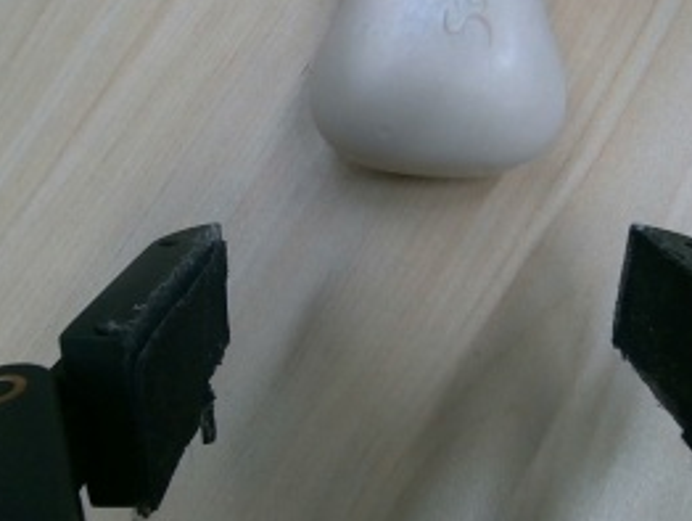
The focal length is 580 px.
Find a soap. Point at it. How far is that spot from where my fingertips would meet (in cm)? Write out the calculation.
Where the fingertips would meet: at (421, 263), depth ~ 11.4 cm
Soap: at (442, 38), depth ~ 10.7 cm
Ahead = object depth - fingertip depth = 10.7 - 11.4 = -0.7 cm
Right of the fingertips ~ 0.3 cm
Down from the fingertips ~ -4.2 cm
Distance = sqrt(ahead**2 + right**2 + down**2) = sqrt((-0.7)**2 + 0.3**2 + (-4.2)**2) = 4.3 cm
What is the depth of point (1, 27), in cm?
15.0
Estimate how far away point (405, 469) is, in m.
0.121
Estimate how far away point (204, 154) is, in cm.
13.9
